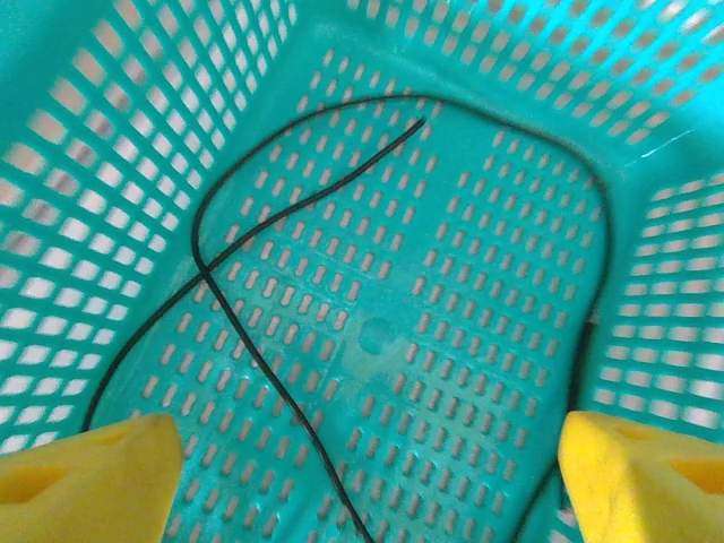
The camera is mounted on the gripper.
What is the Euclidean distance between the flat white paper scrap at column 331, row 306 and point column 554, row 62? Not in view
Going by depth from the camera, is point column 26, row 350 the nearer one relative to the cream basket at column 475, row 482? No cream basket visible
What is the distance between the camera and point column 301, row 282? Approximately 8.1 inches
